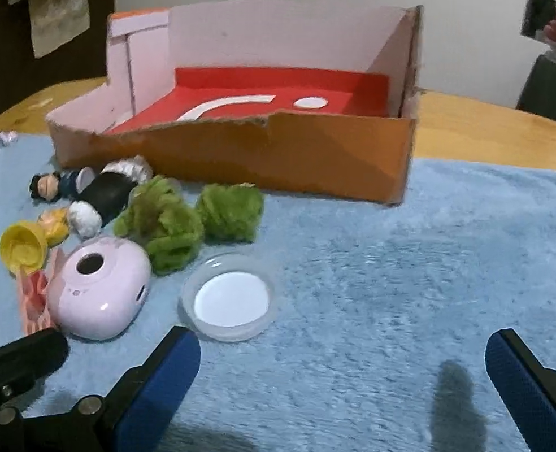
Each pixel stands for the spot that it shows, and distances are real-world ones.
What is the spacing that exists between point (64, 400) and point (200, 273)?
0.280ft

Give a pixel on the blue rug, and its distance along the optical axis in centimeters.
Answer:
(485,278), 14.6 centimeters

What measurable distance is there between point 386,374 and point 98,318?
0.368 feet

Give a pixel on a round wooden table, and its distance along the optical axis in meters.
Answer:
(502, 120), 0.357 meters

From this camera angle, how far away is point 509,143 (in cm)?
29.8

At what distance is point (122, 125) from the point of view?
1.044 feet

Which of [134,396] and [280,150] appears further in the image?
[280,150]

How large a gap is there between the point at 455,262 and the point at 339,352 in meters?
0.079

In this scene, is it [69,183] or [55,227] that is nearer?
[55,227]

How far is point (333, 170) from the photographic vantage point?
19.2 cm

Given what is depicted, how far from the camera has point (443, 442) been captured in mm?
90

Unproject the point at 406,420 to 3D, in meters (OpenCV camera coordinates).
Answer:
(0.041, 0.067, 0.099)

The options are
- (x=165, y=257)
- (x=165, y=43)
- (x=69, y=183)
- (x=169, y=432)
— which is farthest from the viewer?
(x=165, y=43)

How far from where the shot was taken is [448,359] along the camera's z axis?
116 mm

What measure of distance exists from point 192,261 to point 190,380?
0.241 ft

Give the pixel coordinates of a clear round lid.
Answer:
(231, 295)

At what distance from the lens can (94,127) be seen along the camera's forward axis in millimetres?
291

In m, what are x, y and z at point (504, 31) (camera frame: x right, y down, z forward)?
(0.797, -0.739, 0.937)

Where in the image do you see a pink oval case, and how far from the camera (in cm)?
(98, 290), 12.6 cm

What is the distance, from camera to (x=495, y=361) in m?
0.089

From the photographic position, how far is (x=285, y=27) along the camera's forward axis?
0.338m
